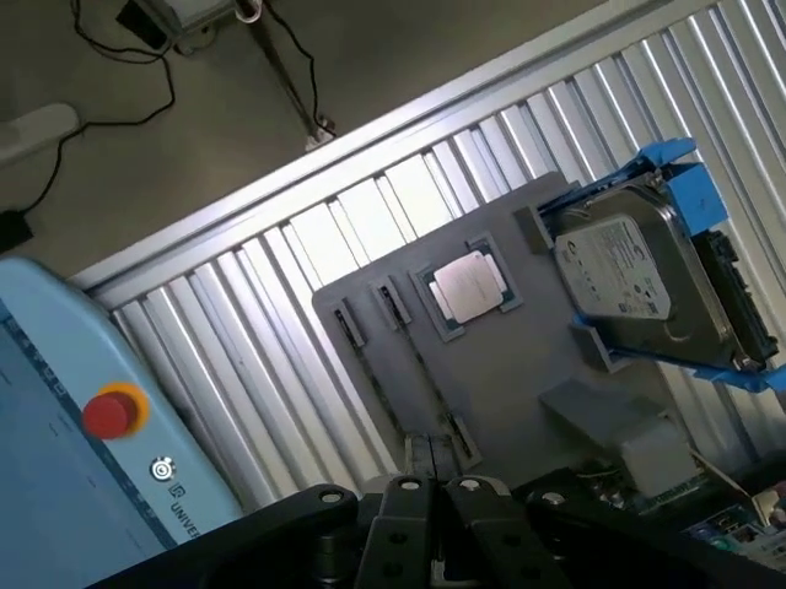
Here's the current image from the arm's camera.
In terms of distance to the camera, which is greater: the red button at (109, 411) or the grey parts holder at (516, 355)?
grey parts holder
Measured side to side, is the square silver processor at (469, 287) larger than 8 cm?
nope
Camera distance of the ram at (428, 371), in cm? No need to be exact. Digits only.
35
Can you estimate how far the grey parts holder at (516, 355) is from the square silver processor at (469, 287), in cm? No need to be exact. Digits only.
6
